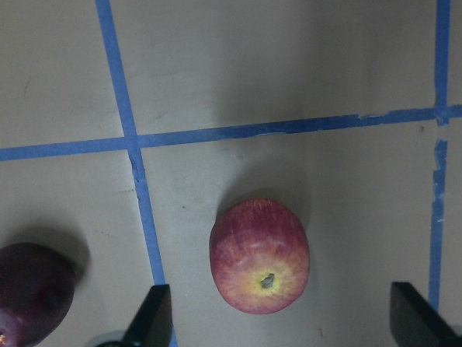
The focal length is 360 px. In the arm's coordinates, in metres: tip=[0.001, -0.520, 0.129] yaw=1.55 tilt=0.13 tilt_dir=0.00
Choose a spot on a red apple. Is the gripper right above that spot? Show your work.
Red apple: pixel (258, 243)
Going straight down, the gripper lands at: (267, 205)
Offset right in the picture ≈ -0.008 m
Offset up in the picture ≈ -0.016 m
Picture right, in the arm's axes = (cos(yaw), sin(yaw)) = (cos(1.55), sin(1.55)) = (0.021, 1.000)
Picture up, in the arm's axes = (-sin(yaw), cos(yaw)) = (-1.000, 0.021)
Move = offset right × picture right + offset up × picture up = -0.008 × (0.021, 1.000) + (-0.016) × (-1.000, 0.021) = (0.016, -0.008) m
Target = tip + move = (0.001, -0.520) + (0.016, -0.008) = (0.017, -0.528) m
Length of the move = √(0.016² + (-0.008)²) = 0.018 m
Lined up (within 0.02 m)? 0.018 < 0.02, so yes
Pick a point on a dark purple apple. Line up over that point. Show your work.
Dark purple apple: pixel (36, 276)
Going straight down, the gripper lands at: (267, 205)
Offset right in the picture ≈ -0.170 m
Offset up in the picture ≈ -0.046 m
Picture right, in the arm's axes = (cos(yaw), sin(yaw)) = (cos(1.55), sin(1.55)) = (0.021, 1.000)
Picture up, in the arm's axes = (-sin(yaw), cos(yaw)) = (-1.000, 0.021)
Move = offset right × picture right + offset up × picture up = -0.170 × (0.021, 1.000) + (-0.046) × (-1.000, 0.021) = (0.042, -0.171) m
Target = tip + move = (0.001, -0.520) + (0.042, -0.171) = (0.043, -0.691) m
Length of the move = √(0.042² + (-0.171)²) = 0.176 m
Lined up already (within 0.02 m)? 0.176 ≥ 0.02, so no
